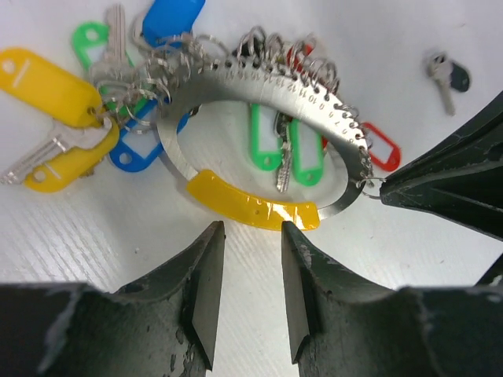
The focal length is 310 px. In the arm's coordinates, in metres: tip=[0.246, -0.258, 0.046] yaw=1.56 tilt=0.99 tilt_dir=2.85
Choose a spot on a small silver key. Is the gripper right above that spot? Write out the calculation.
Small silver key: at (64, 137)
Spot straight below the gripper: (237, 225)
Gap right in the picture ≈ -0.085 m
Gap up in the picture ≈ 0.044 m
Picture right, in the arm's axes = (cos(yaw), sin(yaw)) = (cos(1.56), sin(1.56)) = (0.011, 1.000)
Picture up, in the arm's axes = (-sin(yaw), cos(yaw)) = (-1.000, 0.011)
Move = gap right × picture right + gap up × picture up = -0.085 × (0.011, 1.000) + 0.044 × (-1.000, 0.011) = (-0.045, -0.085) m
Target = tip + move = (0.246, -0.258) + (-0.045, -0.085) = (0.201, -0.343) m
Length of the move = √((-0.045)² + (-0.085)²) = 0.096 m
Lined up (within 0.02 m)? 0.096 ≥ 0.02, so no
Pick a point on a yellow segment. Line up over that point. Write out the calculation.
Yellow segment: at (240, 206)
Spot straight below the gripper: (237, 225)
Gap right in the picture ≈ 0.001 m
Gap up in the picture ≈ 0.010 m
Picture right, in the arm's axes = (cos(yaw), sin(yaw)) = (cos(1.56), sin(1.56)) = (0.011, 1.000)
Picture up, in the arm's axes = (-sin(yaw), cos(yaw)) = (-1.000, 0.011)
Move = gap right × picture right + gap up × picture up = 0.001 × (0.011, 1.000) + 0.010 × (-1.000, 0.011) = (-0.010, 0.001) m
Target = tip + move = (0.246, -0.258) + (-0.010, 0.001) = (0.236, -0.257) m
Length of the move = √((-0.010)² + 0.001²) = 0.010 m
Already lined up (within 0.02 m)? 0.010 < 0.02, so yes
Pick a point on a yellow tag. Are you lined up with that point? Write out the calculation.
Yellow tag: at (51, 177)
Spot straight below the gripper: (237, 225)
Gap right in the picture ≈ -0.089 m
Gap up in the picture ≈ 0.025 m
Picture right, in the arm's axes = (cos(yaw), sin(yaw)) = (cos(1.56), sin(1.56)) = (0.011, 1.000)
Picture up, in the arm's axes = (-sin(yaw), cos(yaw)) = (-1.000, 0.011)
Move = gap right × picture right + gap up × picture up = -0.089 × (0.011, 1.000) + 0.025 × (-1.000, 0.011) = (-0.026, -0.089) m
Target = tip + move = (0.246, -0.258) + (-0.026, -0.089) = (0.220, -0.347) m
Length of the move = √((-0.026)² + (-0.089)²) = 0.093 m
Lined up (within 0.02 m)? 0.093 ≥ 0.02, so no
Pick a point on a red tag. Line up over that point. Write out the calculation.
Red tag: at (385, 152)
Spot straight below the gripper: (237, 225)
Gap right in the picture ≈ 0.122 m
Gap up in the picture ≈ 0.049 m
Picture right, in the arm's axes = (cos(yaw), sin(yaw)) = (cos(1.56), sin(1.56)) = (0.011, 1.000)
Picture up, in the arm's axes = (-sin(yaw), cos(yaw)) = (-1.000, 0.011)
Move = gap right × picture right + gap up × picture up = 0.122 × (0.011, 1.000) + 0.049 × (-1.000, 0.011) = (-0.048, 0.123) m
Target = tip + move = (0.246, -0.258) + (-0.048, 0.123) = (0.198, -0.135) m
Length of the move = √((-0.048)² + 0.123²) = 0.132 m
Already lined up (within 0.02 m)? 0.132 ≥ 0.02, so no
